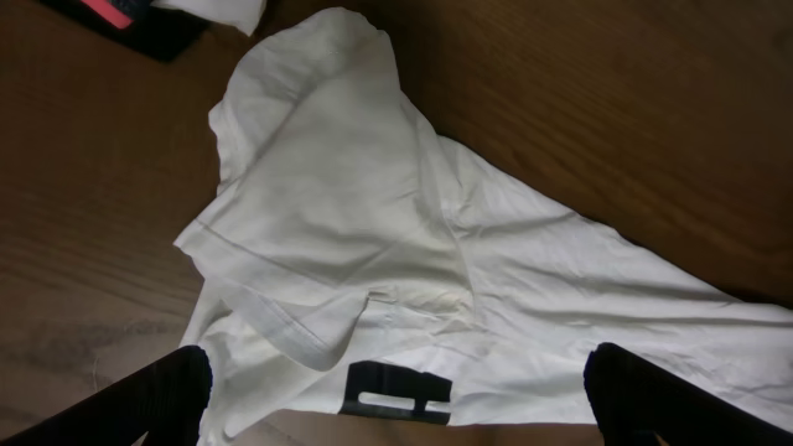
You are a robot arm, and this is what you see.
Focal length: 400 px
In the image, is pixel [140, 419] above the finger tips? no
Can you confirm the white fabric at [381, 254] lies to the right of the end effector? no
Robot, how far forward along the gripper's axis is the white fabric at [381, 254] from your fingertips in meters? 0.174 meters
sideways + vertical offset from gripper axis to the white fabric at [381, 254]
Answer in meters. left: 0.013 meters and down: 0.072 meters
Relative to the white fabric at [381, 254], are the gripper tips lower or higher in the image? lower
